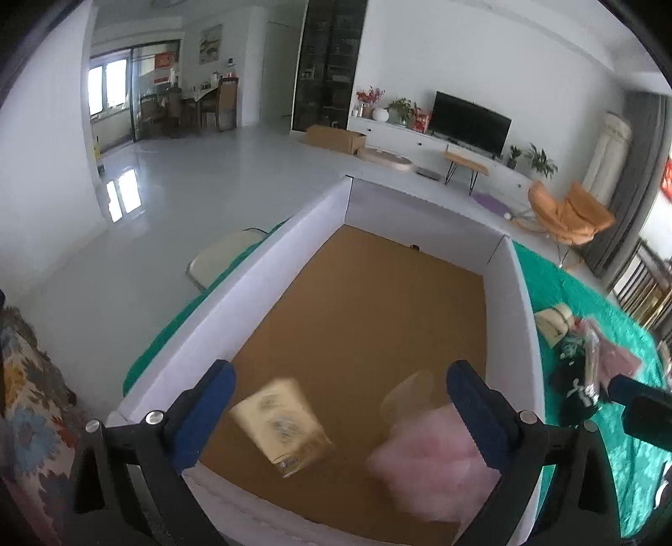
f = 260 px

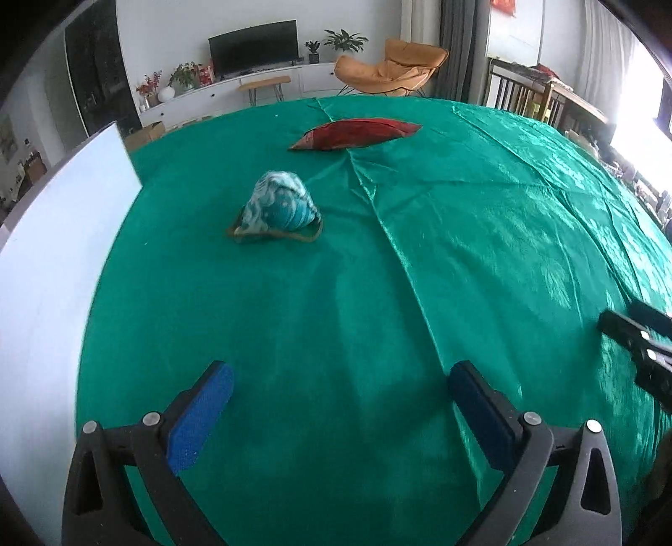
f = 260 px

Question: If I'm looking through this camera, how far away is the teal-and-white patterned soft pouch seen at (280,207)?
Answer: 0.151 m

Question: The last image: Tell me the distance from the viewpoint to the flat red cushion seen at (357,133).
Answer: 0.205 m

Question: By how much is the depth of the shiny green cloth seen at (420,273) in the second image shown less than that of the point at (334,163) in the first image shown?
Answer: 2.287 m

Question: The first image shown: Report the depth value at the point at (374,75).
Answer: 2.285 m

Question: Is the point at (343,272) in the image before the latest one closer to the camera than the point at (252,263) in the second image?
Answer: nope

